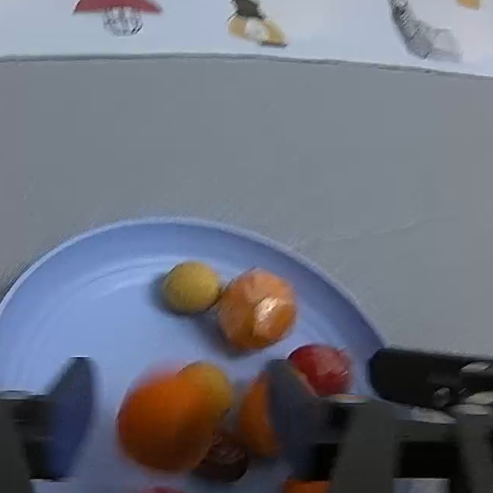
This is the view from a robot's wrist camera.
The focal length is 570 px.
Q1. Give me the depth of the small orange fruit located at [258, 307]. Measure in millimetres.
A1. 263

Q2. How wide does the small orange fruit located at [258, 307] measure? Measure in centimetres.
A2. 3.9

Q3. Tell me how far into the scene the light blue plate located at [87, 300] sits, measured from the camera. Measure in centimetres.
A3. 26.6

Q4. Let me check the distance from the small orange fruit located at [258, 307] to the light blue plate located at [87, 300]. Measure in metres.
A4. 0.080

